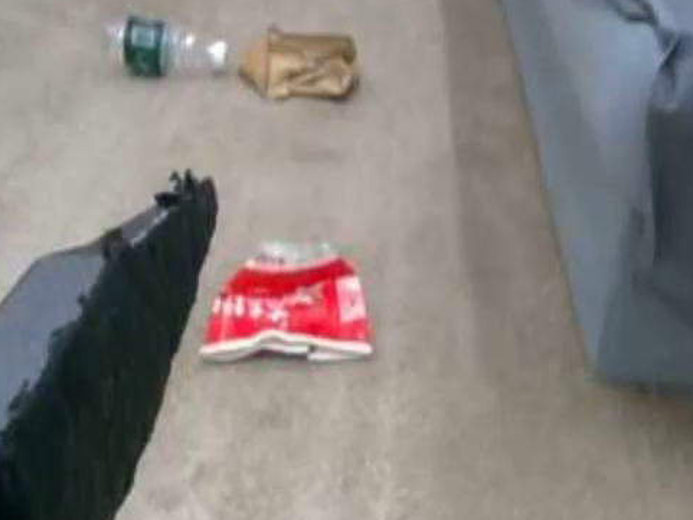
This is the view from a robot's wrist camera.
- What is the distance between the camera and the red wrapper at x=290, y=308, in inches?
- Around 29.0 inches.
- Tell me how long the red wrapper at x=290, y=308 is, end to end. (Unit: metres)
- About 0.156 metres, I think.
